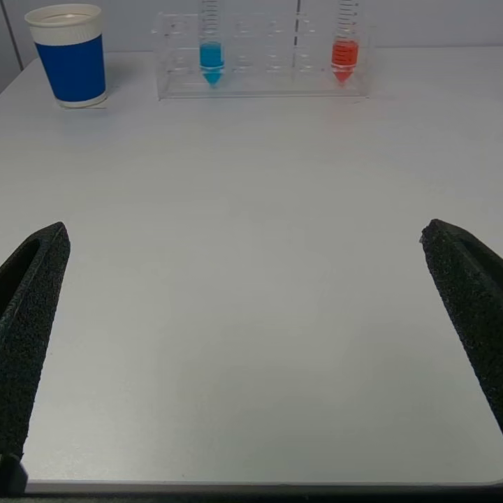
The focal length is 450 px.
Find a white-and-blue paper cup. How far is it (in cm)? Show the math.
Location: (66, 25)
Edge pixels: (40, 58), (103, 54)
Apparent size = sqrt((103 - 40)**2 + (58 - 54)**2) = 63 px
Actual size ~ 6.4 cm
Depth = focal length * actual size / apparent size = 450 * 6.4 / 63 = 45.7 cm
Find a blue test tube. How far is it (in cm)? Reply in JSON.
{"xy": [212, 35], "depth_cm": 52.5}
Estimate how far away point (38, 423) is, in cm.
22.5
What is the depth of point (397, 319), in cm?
26.7
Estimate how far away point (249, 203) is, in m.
0.360
